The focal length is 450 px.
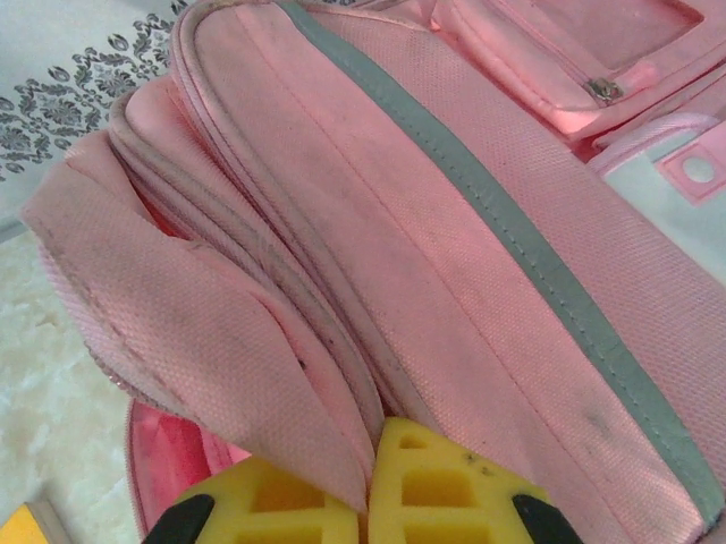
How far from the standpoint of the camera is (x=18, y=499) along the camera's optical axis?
35.6cm

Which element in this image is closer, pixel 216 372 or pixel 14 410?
pixel 216 372

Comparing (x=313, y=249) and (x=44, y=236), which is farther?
(x=313, y=249)

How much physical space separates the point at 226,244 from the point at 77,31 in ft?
1.191

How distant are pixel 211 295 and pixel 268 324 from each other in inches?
0.42

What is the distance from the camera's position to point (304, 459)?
6.7 centimetres

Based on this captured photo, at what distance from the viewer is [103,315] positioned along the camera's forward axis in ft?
0.217

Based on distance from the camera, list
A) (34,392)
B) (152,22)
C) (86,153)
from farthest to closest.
(34,392) → (152,22) → (86,153)

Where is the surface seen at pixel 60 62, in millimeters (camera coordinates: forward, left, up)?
(356, 244, 173)

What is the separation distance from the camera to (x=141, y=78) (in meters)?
0.385

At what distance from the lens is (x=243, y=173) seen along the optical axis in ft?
0.335

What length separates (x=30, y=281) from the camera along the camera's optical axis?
0.438 metres

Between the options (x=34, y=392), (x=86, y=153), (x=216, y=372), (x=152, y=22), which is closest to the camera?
(x=216, y=372)

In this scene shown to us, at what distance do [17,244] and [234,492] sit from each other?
53.0cm

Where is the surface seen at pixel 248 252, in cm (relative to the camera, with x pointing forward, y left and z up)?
(9.0, 2.3, 0.5)

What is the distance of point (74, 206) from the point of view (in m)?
0.077

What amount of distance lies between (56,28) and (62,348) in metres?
0.262

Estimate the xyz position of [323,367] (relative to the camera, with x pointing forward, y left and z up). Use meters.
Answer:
(0.079, 0.007, -0.016)

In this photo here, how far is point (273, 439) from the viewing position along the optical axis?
0.066 metres

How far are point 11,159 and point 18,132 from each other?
0.039 meters

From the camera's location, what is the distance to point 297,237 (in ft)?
0.323

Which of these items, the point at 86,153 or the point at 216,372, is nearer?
the point at 216,372
